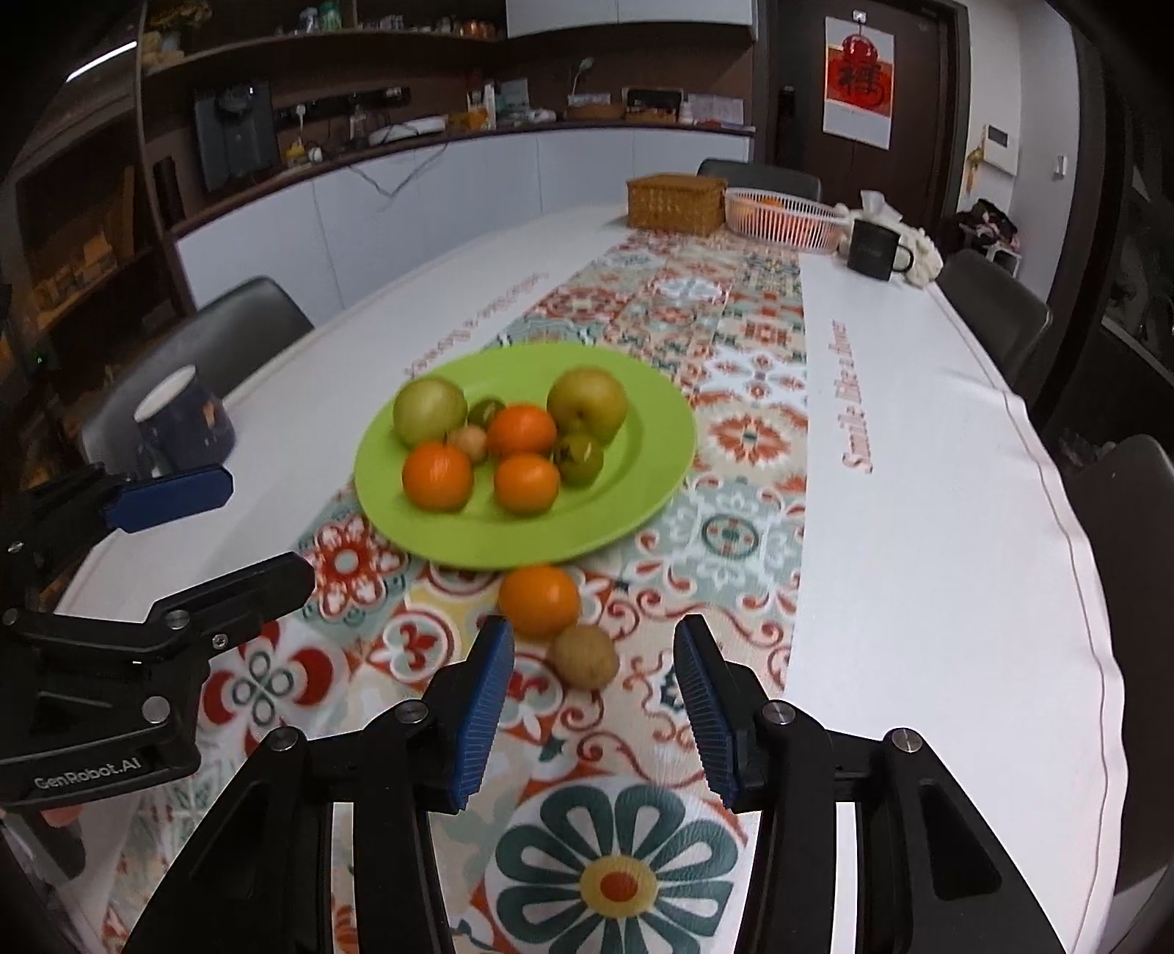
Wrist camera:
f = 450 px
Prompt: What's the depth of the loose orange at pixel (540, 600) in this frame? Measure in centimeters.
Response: About 19 cm

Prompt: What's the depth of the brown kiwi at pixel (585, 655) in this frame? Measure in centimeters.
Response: About 17 cm

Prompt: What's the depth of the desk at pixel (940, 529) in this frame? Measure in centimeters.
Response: About 23 cm

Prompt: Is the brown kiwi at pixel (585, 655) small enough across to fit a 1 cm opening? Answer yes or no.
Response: No

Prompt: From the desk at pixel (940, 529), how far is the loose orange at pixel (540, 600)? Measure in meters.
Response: About 0.26 m

